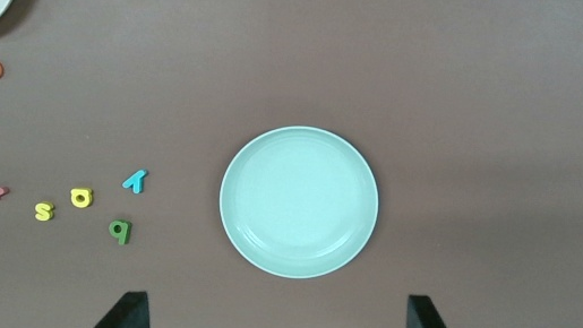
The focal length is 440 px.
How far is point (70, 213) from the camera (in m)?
0.582
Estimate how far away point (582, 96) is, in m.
0.539
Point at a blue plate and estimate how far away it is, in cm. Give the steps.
Pixel: (299, 193)
Opposite edges: (220, 202), (377, 202)
Size in pixels = 377 - 220 = 157 px
Physical size ≈ 19.7 cm
Depth = focal length × physical size / size in pixels = 440 × 19.7 / 157 = 55.2 cm
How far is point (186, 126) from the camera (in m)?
0.558
